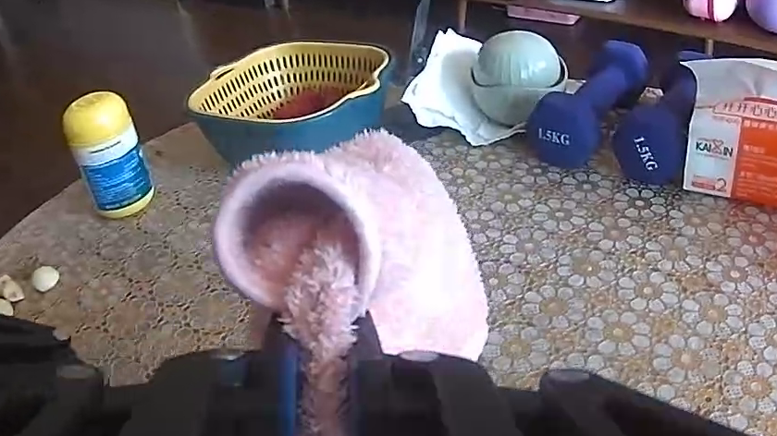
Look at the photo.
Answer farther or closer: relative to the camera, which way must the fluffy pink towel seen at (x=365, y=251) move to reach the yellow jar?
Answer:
farther
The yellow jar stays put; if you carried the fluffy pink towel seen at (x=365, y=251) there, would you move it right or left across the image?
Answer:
left
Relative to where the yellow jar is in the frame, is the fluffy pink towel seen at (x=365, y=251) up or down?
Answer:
down
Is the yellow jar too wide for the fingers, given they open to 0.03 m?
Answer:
yes
